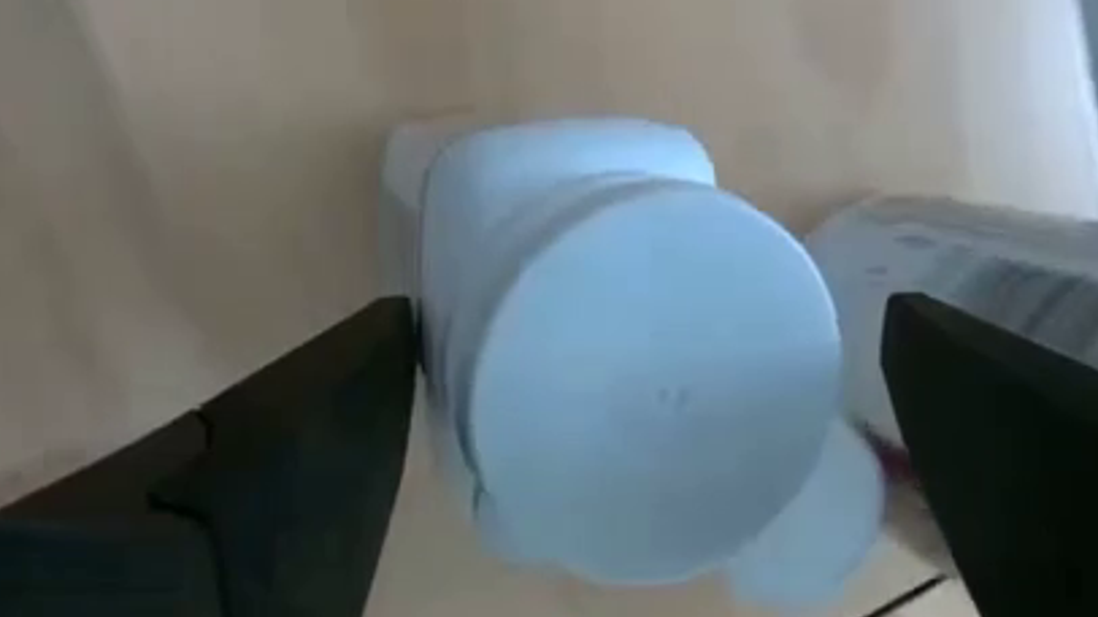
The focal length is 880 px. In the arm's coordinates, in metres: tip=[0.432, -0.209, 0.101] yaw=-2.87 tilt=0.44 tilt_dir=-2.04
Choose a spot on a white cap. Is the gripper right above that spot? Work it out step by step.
White cap: pixel (628, 380)
Spot straight below the gripper: (665, 329)
Error right in the picture ≈ -0.013 m
Error up in the picture ≈ -0.001 m
Picture right, in the arm's axes = (cos(yaw), sin(yaw)) = (cos(-2.87), sin(-2.87)) = (-0.963, -0.268)
Picture up, in the arm's axes = (-sin(yaw), cos(yaw)) = (0.268, -0.963)
Move = error right · picture right + error up · picture up = -0.013 · (-0.963, -0.268) + (-0.001) · (0.268, -0.963) = (0.012, 0.004) m
Goal = tip + move = (0.432, -0.209) + (0.012, 0.004) = (0.444, -0.205) m
Distance to move = √(0.012² + 0.004²) = 0.013 m
Lined up (within 0.02 m)? 0.013 < 0.02, so yes
